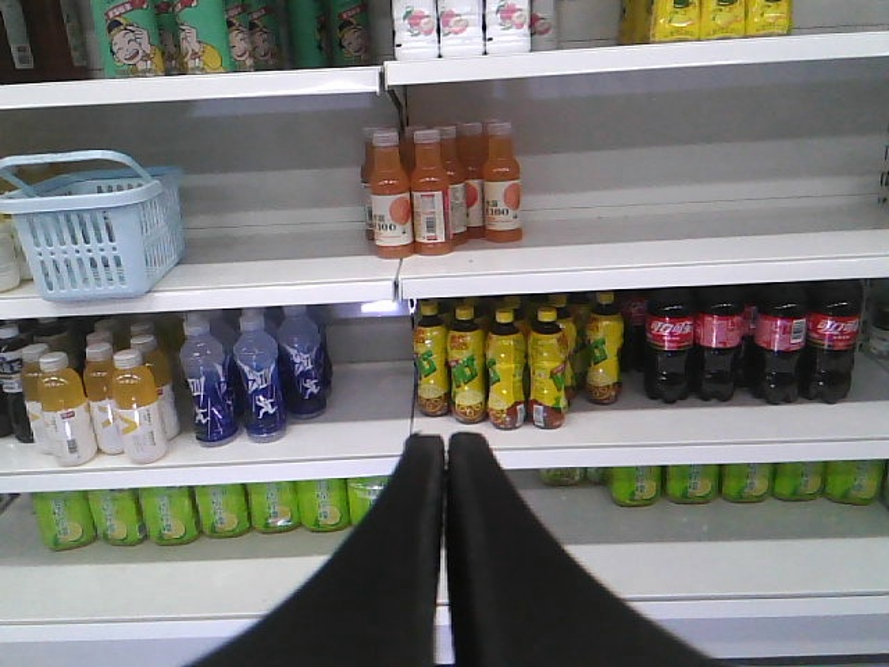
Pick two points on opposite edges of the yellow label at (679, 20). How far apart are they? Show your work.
Actual size ≈ 6.3 cm
Opposite edges: (652, 20), (699, 20)
Apparent size = 699 − 652 = 47 px
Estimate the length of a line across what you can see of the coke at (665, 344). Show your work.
Actual size ≈ 7.5 cm
Opposite edges: (647, 344), (692, 345)
Apparent size = √((692 − 647)² + (345 − 344)²) = 45 px
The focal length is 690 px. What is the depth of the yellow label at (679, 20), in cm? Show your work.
Depth = focal length × actual size / apparent size = 690 × 6.3 / 47 = 92.5 cm
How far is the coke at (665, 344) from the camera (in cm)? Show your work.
Depth = focal length × actual size / apparent size = 690 × 7.5 / 45 = 115.0 cm
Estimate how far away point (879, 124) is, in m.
1.233
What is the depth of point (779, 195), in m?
1.277
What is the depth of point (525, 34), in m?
0.971
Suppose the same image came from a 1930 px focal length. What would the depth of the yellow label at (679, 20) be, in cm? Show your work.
Depth = focal length × actual size / apparent size = 1930 × 6.3 / 47 = 258.7 cm
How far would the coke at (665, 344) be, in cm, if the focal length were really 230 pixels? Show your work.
Depth = focal length × actual size / apparent size = 230 × 7.5 / 45 = 38.3 cm
